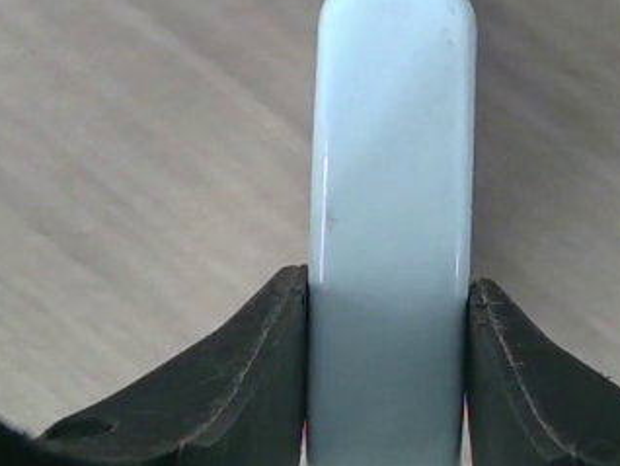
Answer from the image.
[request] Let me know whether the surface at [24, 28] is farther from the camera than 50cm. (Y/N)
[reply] N
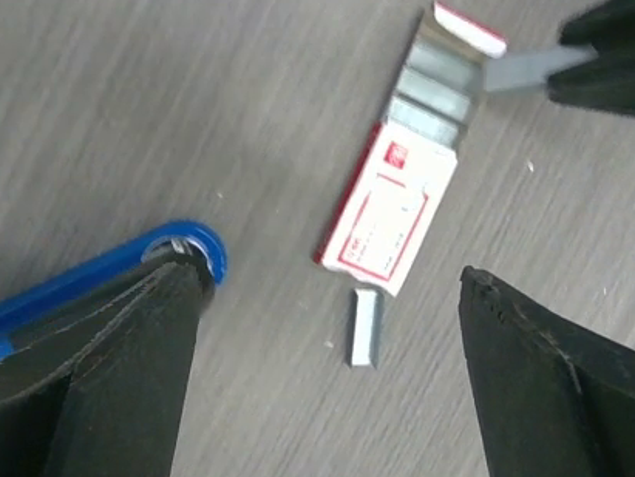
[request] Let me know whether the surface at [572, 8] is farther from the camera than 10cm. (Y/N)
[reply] Y
